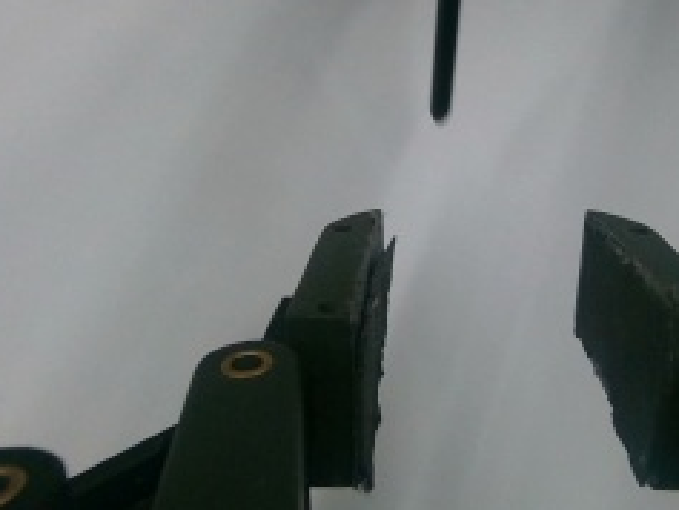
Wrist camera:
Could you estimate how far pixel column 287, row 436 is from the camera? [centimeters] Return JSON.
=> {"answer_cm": 6}
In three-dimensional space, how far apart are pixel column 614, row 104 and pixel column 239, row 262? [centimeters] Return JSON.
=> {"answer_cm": 14}
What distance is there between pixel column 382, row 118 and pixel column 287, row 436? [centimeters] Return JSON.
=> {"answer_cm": 16}
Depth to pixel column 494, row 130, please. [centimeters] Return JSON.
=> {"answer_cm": 21}
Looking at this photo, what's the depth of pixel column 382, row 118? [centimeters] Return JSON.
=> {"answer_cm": 21}
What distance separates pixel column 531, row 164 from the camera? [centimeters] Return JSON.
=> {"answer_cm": 20}
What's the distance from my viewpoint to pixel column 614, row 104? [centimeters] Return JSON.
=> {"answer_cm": 21}
